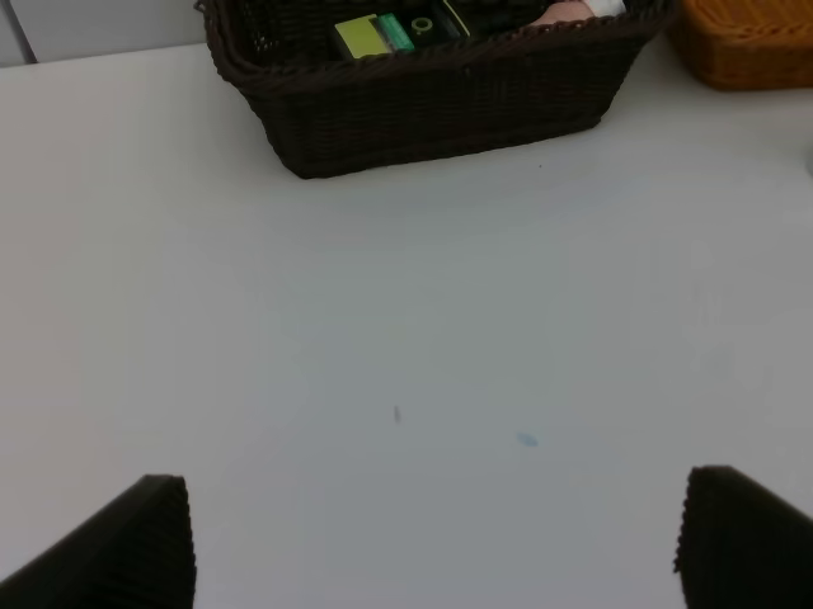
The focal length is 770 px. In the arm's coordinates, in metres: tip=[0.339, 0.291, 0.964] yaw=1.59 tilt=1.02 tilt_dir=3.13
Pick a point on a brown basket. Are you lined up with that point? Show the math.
Brown basket: at (432, 107)
Going straight down, the gripper lands: below the image
Offset right in the image: about 0.022 m
Offset up in the image: about 0.341 m
Image right, in the arm's axes = (cos(yaw), sin(yaw)) = (cos(1.59), sin(1.59)) = (-0.019, 1.000)
Image up, in the arm's axes = (-sin(yaw), cos(yaw)) = (-1.000, -0.019)
Move = offset right * image right + offset up * image up = 0.022 * (-0.019, 1.000) + 0.341 * (-1.000, -0.019) = (-0.341, 0.016) m
Goal = tip + move = (0.339, 0.291) + (-0.341, 0.016) = (-0.002, 0.307) m
Distance to move = sqrt((-0.341)^2 + 0.016^2) = 0.341 m
Lined up (within 0.02 m)? 0.341 >= 0.02, so no
